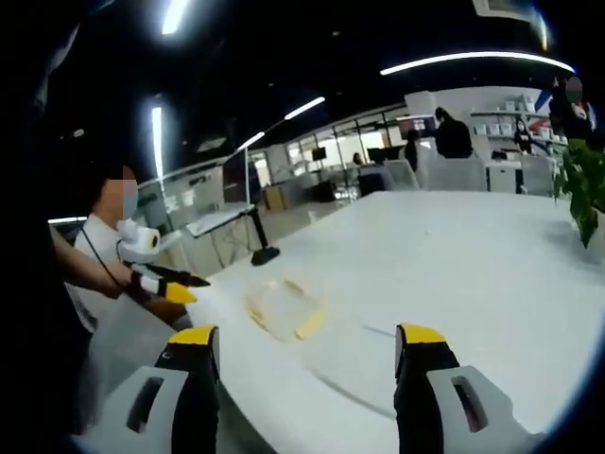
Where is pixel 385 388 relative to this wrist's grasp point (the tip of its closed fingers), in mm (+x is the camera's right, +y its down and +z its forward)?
(82, 127, 42)

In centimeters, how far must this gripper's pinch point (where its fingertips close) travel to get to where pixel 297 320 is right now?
23.0

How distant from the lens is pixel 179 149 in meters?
3.986

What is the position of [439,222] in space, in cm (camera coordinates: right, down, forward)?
(43.4, -3.5, 54.9)

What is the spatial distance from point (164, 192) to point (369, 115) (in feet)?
19.771

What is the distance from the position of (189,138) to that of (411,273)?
16.691 feet

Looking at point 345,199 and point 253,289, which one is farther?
point 345,199

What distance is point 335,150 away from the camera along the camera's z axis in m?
5.254

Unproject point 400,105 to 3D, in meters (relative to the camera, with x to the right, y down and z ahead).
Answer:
(2.628, -3.563, 4.289)

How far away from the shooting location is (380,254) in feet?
1.568

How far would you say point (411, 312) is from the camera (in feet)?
0.890

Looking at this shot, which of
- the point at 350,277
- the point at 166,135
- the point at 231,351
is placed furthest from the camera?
the point at 166,135

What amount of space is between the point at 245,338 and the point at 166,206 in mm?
5547

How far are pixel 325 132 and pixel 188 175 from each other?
401.5cm

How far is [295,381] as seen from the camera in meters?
0.211

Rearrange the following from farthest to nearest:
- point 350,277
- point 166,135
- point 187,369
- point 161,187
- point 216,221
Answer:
1. point 161,187
2. point 166,135
3. point 216,221
4. point 350,277
5. point 187,369

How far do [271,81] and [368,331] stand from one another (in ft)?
13.809

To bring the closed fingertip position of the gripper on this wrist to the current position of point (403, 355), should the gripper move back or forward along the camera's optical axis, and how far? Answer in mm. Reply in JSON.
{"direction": "back", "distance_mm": 56}

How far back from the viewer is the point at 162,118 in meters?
2.300

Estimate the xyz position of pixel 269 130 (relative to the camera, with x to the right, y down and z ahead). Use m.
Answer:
(-1.069, -3.037, 5.329)

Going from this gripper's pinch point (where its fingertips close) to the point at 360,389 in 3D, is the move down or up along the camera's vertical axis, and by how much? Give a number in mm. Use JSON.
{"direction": "down", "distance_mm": 130}

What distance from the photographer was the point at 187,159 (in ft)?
14.941

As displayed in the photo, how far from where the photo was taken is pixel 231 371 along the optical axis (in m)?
0.240

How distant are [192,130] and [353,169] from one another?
409.2cm

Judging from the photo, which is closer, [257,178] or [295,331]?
[295,331]

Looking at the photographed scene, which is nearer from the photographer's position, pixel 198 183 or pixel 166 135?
pixel 166 135

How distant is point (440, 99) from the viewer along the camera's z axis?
11.188 ft
